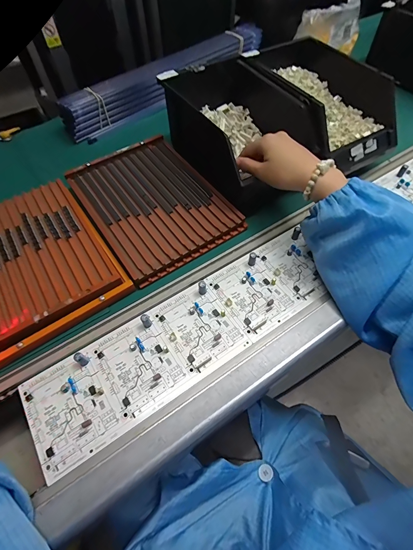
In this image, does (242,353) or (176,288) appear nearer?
(242,353)

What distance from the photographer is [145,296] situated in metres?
0.383

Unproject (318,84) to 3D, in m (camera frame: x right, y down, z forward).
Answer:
(0.209, -0.357, 0.535)

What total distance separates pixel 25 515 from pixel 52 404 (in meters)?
0.099

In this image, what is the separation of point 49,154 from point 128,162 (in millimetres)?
228

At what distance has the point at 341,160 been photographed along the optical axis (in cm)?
45.7

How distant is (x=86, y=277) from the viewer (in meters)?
0.368

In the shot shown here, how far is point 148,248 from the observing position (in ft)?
1.286

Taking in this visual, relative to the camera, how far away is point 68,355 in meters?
0.347

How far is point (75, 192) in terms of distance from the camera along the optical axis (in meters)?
0.451

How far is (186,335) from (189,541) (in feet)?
0.815

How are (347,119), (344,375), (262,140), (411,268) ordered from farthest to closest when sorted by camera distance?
(344,375)
(347,119)
(262,140)
(411,268)

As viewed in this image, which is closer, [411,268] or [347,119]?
[411,268]

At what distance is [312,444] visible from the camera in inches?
16.45

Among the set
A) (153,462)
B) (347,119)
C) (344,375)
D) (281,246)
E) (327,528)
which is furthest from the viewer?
(344,375)

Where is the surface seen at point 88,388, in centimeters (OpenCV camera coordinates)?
(-13.4, 12.9, 32.7)

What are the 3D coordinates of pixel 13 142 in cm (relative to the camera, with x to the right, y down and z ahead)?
(-40.1, -27.5, 59.4)

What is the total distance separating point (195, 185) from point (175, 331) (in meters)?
0.231

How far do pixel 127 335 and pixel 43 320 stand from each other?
0.318ft

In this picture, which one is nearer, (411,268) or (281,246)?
(411,268)

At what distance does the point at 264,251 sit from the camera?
430mm

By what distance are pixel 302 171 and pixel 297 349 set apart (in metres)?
0.215

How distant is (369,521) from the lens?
22.6 centimetres
